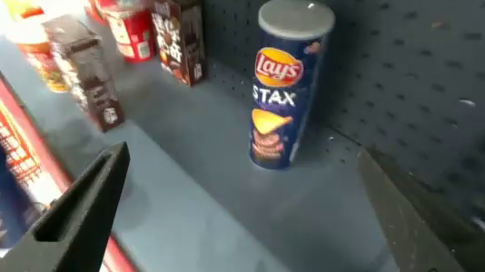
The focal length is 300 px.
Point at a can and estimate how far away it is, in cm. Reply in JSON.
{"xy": [296, 21], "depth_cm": 27.4}
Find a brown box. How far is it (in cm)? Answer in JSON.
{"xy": [177, 21], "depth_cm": 44.5}
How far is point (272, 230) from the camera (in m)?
0.370
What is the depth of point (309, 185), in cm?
40.9
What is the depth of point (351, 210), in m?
0.385
